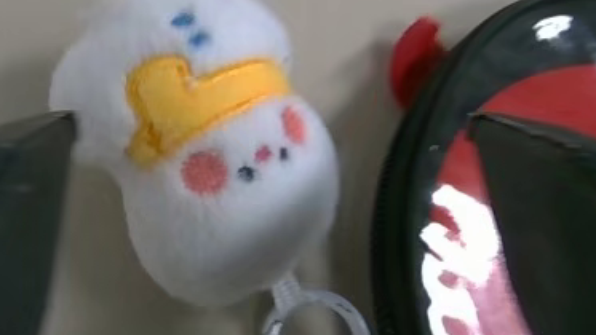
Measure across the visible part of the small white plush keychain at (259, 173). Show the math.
Actual size ≈ 4.4 cm
Endpoints: (131, 238), (330, 139)
Apparent size = √((330 - 131)² + (238 - 139)²) = 222 px
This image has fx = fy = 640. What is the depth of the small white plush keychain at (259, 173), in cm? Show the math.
Distance = focal length · actual size / apparent size = 640 · 4.4 / 222 = 12.7 cm
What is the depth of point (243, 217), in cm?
11.5
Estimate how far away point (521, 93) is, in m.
0.164
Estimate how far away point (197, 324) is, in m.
0.136
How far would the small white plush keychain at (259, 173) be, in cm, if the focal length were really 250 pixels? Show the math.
Distance = focal length · actual size / apparent size = 250 · 4.4 / 222 = 5.0 cm
